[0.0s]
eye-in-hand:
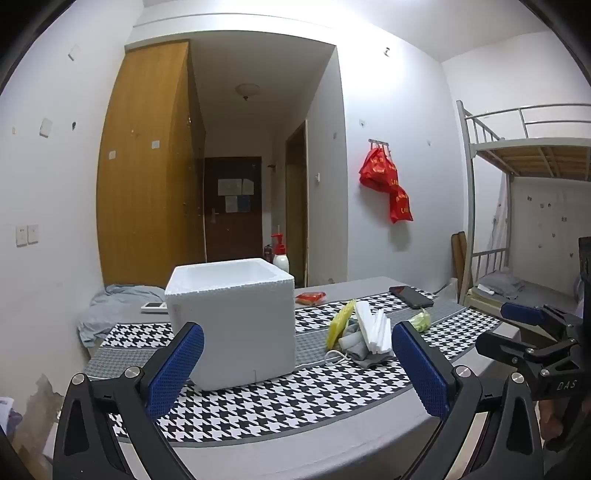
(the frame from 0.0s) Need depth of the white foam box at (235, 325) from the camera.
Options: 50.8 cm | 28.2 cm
28.2 cm
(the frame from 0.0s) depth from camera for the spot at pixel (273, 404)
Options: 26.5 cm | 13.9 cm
26.5 cm
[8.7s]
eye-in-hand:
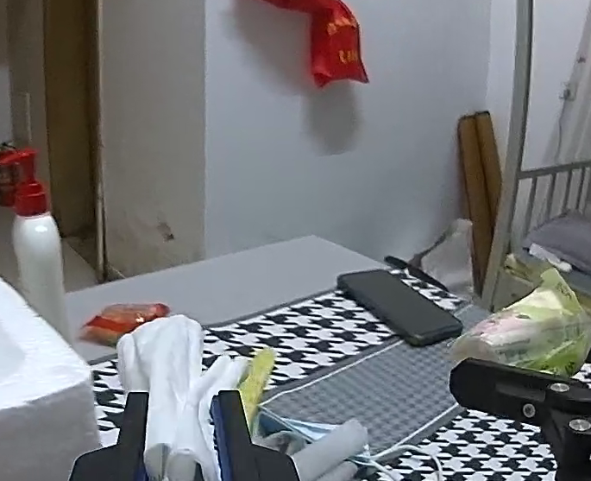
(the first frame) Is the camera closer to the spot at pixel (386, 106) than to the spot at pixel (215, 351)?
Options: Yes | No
No
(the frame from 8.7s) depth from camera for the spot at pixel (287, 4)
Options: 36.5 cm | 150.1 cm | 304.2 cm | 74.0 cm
150.1 cm
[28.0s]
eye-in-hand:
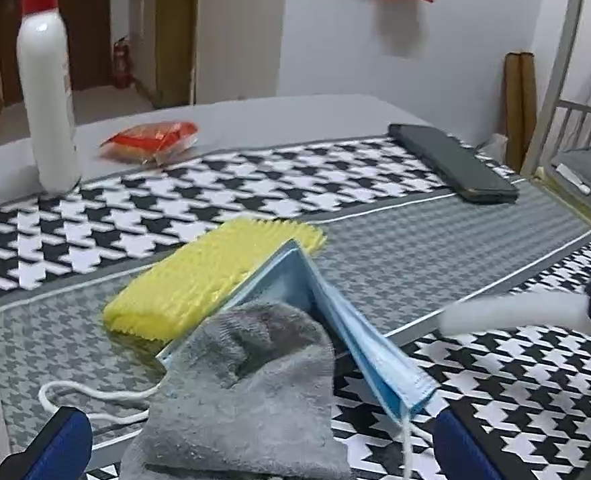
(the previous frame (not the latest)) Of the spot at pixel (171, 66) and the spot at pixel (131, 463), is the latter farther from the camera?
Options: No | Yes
No
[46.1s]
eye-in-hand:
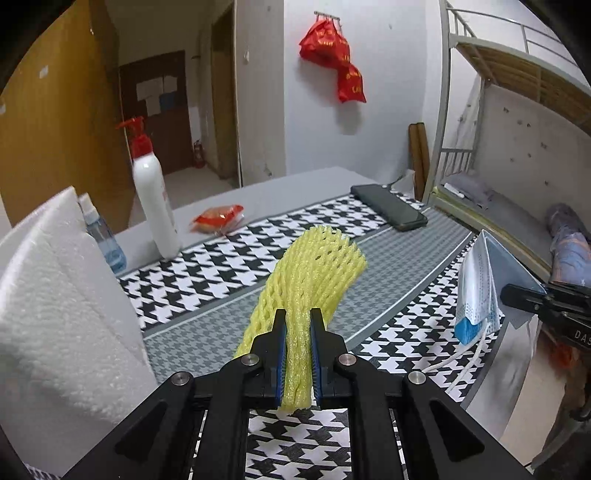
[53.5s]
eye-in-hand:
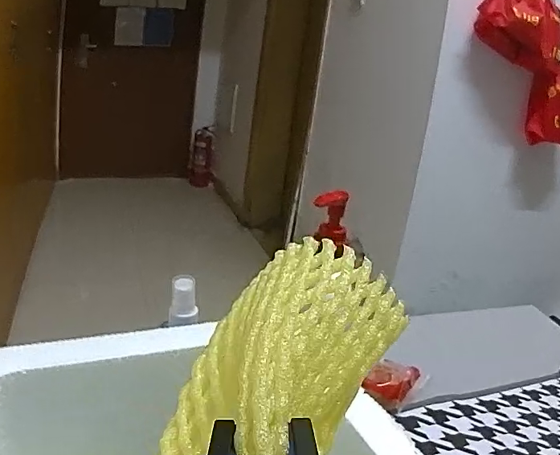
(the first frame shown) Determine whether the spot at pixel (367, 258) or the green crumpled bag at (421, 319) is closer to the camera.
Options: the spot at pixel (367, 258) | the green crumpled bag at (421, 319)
the green crumpled bag at (421, 319)
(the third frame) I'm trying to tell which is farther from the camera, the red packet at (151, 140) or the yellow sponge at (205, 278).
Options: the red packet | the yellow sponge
the red packet
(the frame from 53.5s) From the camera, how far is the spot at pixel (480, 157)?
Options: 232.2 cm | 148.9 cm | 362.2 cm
148.9 cm
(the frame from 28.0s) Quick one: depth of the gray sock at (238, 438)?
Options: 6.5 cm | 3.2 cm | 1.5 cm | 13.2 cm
13.2 cm
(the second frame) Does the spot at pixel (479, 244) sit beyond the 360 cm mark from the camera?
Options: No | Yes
No
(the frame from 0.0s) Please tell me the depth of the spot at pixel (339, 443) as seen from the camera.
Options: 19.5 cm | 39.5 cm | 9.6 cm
19.5 cm
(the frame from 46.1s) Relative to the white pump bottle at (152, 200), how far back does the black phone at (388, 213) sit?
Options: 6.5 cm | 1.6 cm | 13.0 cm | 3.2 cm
13.0 cm
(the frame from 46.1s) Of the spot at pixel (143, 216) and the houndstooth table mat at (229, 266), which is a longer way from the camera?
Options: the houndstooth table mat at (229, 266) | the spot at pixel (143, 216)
the spot at pixel (143, 216)
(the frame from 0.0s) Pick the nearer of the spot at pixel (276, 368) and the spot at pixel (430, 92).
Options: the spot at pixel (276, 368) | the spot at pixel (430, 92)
the spot at pixel (276, 368)
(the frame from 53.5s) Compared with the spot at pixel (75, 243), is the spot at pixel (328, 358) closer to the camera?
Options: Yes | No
Yes
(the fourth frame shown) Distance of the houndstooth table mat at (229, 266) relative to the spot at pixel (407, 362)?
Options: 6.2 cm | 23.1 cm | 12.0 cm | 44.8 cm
23.1 cm
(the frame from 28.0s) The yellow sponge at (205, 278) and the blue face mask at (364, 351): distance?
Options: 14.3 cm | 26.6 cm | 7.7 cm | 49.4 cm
7.7 cm
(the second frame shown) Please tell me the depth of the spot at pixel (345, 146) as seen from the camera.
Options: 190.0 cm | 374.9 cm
190.0 cm
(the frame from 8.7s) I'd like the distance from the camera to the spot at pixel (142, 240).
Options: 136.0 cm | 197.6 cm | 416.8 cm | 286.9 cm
197.6 cm
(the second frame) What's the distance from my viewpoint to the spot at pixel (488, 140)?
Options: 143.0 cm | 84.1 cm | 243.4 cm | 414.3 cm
243.4 cm
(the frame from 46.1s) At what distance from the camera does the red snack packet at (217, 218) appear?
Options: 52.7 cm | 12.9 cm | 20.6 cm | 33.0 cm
33.0 cm
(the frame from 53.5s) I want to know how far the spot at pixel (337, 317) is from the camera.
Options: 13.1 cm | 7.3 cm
13.1 cm
